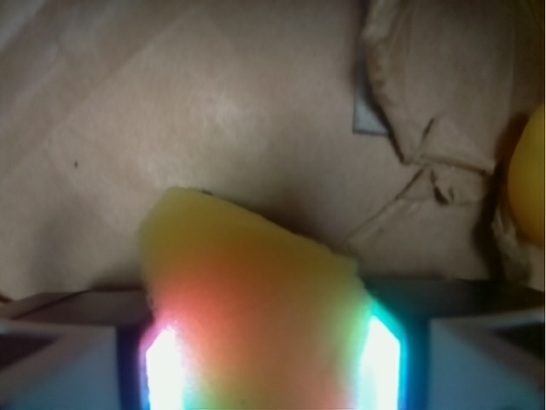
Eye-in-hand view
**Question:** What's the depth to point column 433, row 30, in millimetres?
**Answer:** Close to 73 mm.

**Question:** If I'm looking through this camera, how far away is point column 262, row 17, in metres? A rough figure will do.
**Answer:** It's about 0.08 m away.

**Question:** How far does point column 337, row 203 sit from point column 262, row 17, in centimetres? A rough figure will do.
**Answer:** They're about 6 cm apart.

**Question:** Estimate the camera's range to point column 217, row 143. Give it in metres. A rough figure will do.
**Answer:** Maybe 0.08 m.

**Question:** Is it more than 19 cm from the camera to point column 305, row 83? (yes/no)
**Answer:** no

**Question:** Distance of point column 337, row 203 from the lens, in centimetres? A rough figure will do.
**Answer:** That's 8 cm.

